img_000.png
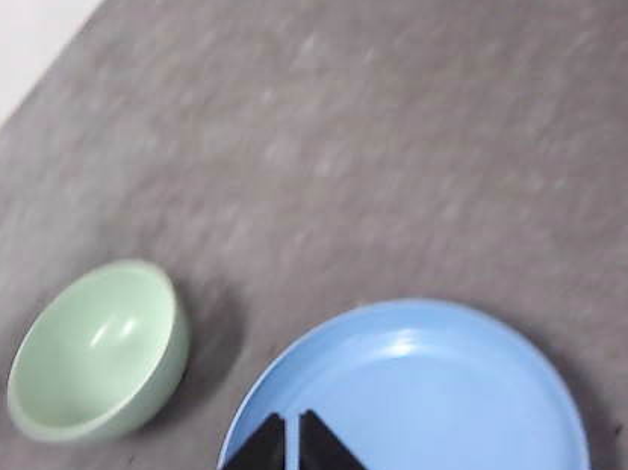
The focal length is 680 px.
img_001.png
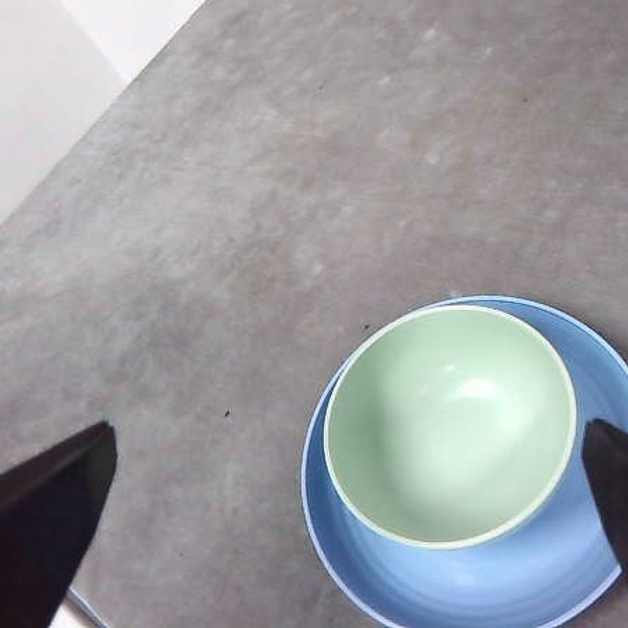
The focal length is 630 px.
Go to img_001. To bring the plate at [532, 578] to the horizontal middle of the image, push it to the left.
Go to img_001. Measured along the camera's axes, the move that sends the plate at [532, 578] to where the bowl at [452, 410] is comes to 1.2in to the left, 2.8in up and 2.7in forward.
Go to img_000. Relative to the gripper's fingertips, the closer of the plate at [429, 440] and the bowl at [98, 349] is the plate.
